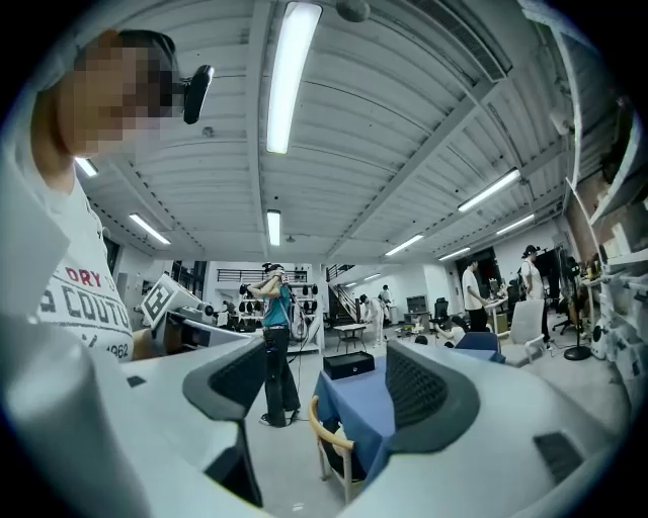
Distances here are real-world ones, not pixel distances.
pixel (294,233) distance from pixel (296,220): 1.5 ft
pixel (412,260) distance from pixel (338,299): 9.1 ft
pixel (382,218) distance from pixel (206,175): 10.2 ft
